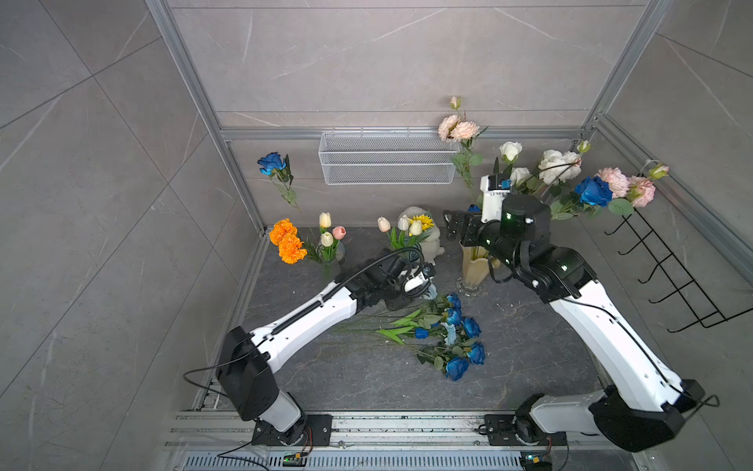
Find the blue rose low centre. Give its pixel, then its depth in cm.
(477, 354), 83.6 cm
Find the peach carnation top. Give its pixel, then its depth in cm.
(450, 127), 82.2 cm
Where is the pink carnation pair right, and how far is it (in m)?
(640, 191), 0.664 m
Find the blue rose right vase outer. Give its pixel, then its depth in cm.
(592, 190), 61.0 cm
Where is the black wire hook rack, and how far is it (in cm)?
(707, 315), 59.0 cm
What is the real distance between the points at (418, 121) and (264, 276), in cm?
77.5
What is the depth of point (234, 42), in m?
0.76
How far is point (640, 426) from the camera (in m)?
0.39
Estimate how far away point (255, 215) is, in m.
1.20
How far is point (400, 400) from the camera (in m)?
0.80
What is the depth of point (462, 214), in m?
0.56
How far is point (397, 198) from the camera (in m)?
1.13
